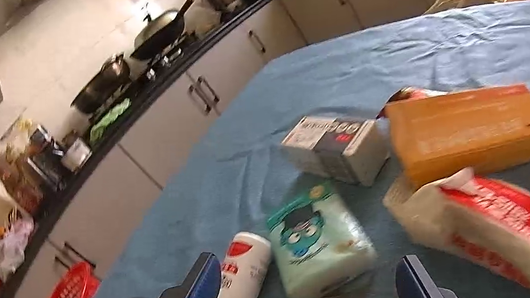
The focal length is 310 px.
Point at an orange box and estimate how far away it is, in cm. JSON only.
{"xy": [469, 131], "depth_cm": 15.8}
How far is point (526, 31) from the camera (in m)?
0.25
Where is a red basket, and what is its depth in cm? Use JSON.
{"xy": [69, 295], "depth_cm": 41.4}
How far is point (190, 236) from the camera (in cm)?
29.3
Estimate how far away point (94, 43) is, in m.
1.19
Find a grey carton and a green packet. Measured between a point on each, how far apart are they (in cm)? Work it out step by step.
Grey carton: at (338, 146), depth ≈ 21.3 cm
Green packet: at (318, 242), depth ≈ 18.1 cm
Offset across the image ≈ 6.2 cm
Depth offset = 21.3 - 18.1 = 3.2 cm
Straight-line distance = √(offset across the image² + depth offset²) = √(6.2² + 3.2²) = 7.0 cm
